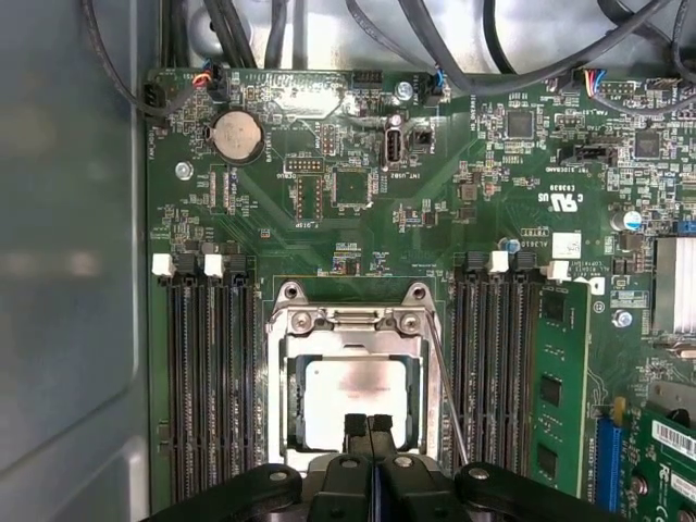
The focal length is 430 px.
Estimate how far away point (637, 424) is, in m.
0.175
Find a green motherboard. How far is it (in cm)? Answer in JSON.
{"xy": [356, 187], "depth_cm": 18.8}
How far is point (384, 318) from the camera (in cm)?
18.5
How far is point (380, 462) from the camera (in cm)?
11.7
